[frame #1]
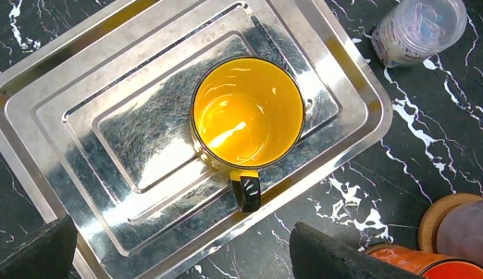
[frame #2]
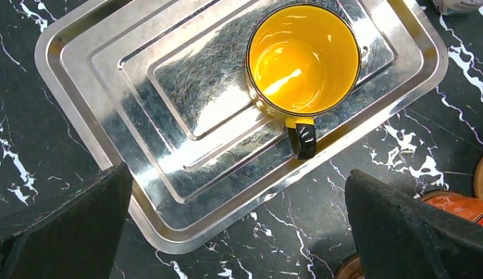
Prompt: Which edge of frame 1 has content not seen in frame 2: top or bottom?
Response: top

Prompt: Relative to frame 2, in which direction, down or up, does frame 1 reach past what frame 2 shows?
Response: up

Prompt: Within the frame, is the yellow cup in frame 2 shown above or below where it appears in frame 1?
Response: above

